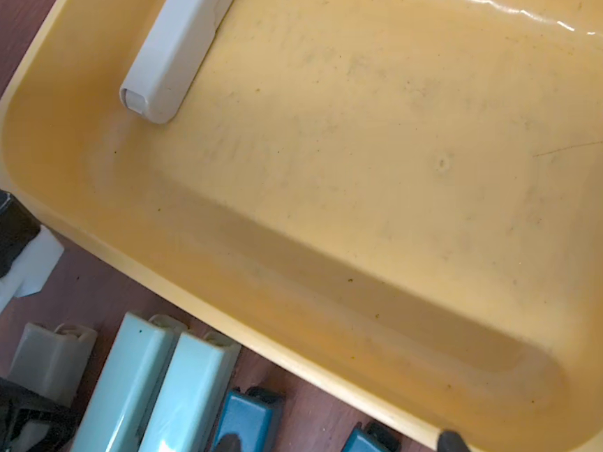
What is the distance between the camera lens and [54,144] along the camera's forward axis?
31.2 cm

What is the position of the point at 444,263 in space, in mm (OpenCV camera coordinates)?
(82, 19, 260)

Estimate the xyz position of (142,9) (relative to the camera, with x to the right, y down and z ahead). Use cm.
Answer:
(-10.8, -14.0, 32.8)

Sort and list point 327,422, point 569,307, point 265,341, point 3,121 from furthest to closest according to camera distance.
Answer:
point 3,121, point 327,422, point 569,307, point 265,341

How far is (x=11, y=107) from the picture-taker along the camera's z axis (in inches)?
11.26

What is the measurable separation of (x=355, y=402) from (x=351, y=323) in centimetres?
7.2

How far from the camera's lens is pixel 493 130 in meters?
0.27

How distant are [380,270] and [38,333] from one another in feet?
0.67

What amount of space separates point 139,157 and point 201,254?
0.08m

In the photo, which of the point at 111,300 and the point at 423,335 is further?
the point at 111,300

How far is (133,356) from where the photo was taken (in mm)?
265

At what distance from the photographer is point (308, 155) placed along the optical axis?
0.971 feet

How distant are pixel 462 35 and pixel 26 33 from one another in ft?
1.10

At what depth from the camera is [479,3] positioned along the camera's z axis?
0.28 meters

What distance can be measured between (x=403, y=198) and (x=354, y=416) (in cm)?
11.7

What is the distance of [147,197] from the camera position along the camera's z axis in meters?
0.32

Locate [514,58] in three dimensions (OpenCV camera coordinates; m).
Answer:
(0.131, -0.096, 0.272)

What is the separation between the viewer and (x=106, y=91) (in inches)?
12.91

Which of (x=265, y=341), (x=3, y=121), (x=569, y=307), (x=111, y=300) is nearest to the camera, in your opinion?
(x=265, y=341)

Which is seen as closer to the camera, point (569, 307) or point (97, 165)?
point (569, 307)

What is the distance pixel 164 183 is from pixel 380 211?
5.69 inches

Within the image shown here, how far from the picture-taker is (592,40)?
261 millimetres

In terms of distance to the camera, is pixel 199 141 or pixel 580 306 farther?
pixel 199 141
